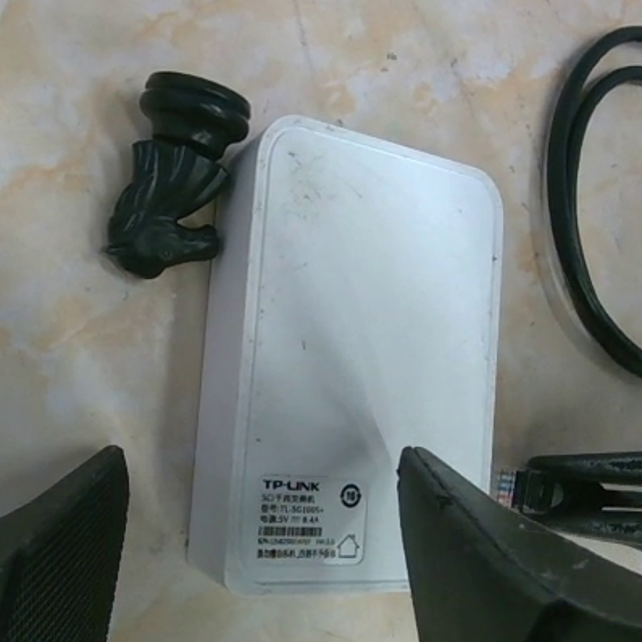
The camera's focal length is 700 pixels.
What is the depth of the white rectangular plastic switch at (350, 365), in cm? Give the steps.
Actual size ~ 10.1 cm
Edge pixels: (332, 588), (369, 138)
Apparent size = sqrt((369 - 332)**2 + (588 - 138)**2) = 452 px
Distance = focal length * actual size / apparent size = 700 * 10.1 / 452 = 15.6 cm
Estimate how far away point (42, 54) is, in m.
0.150
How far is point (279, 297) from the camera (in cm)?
14.7
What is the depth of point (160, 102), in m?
0.143
